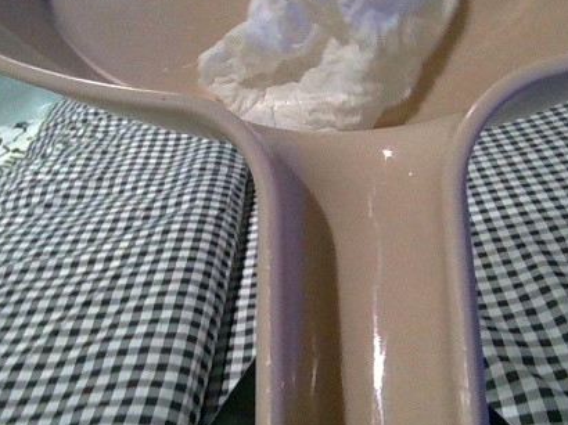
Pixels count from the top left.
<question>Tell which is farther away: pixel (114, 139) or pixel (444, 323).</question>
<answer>Pixel (114, 139).</answer>
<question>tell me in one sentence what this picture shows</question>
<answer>a shiny pinkish-beige scoop-like thing with a long handle is holding a crumpled piece of white paper or tissue above black-and-white checked fabric.</answer>
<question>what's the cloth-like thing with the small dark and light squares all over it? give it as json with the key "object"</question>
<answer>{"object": "checked fabric cover"}</answer>
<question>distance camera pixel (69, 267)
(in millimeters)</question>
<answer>678mm.</answer>
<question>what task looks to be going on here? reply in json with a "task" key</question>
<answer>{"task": "scooping up or carrying a crumpled white piece of paper or tissue"}</answer>
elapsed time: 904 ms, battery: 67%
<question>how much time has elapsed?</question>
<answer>904 ms have elapsed.</answer>
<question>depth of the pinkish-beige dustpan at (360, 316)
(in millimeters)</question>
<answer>83mm.</answer>
